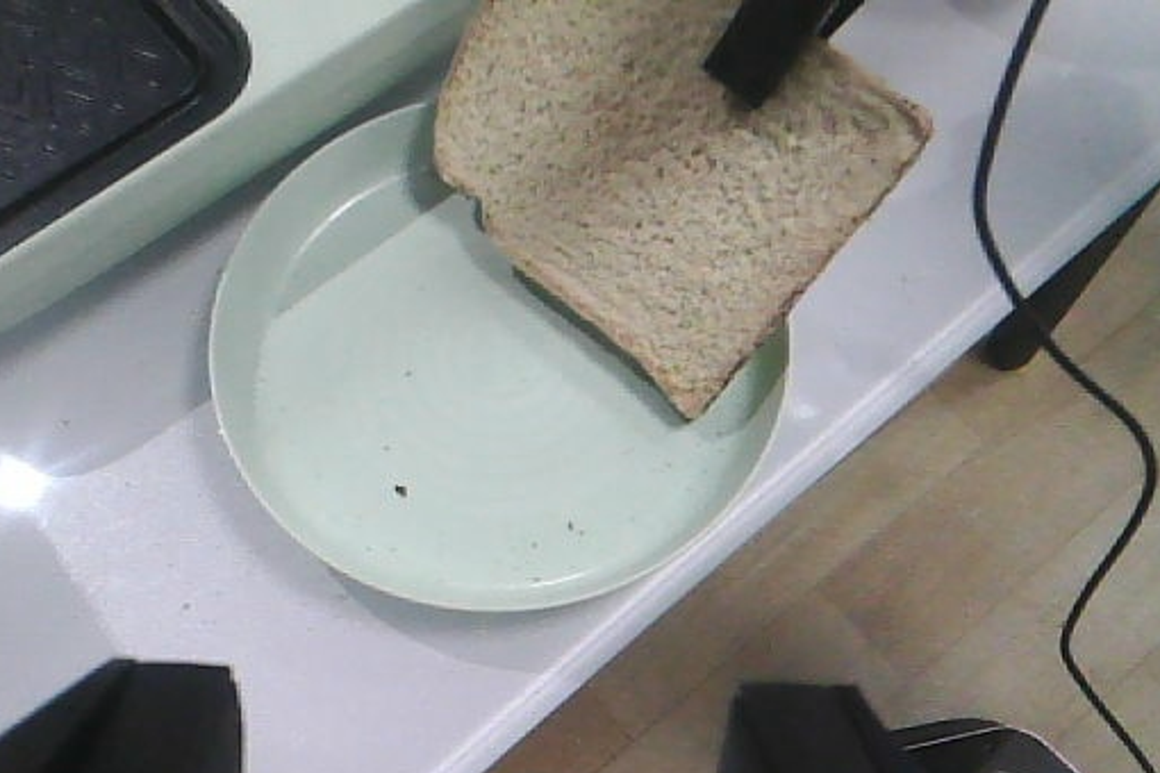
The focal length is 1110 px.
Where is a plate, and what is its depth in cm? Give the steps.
Position in the image: (435, 430)
Opposite edges: (240, 245), (695, 538)
Size in pixels = sqrt((695 - 240)^2 + (538 - 245)^2) = 541 px
Physical size: about 17.6 cm
Distance = focal length * physical size / size in pixels = 1110 * 17.6 / 541 = 36.1 cm
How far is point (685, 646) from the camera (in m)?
1.12
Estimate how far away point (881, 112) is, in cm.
30.5
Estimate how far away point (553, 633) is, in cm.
34.3
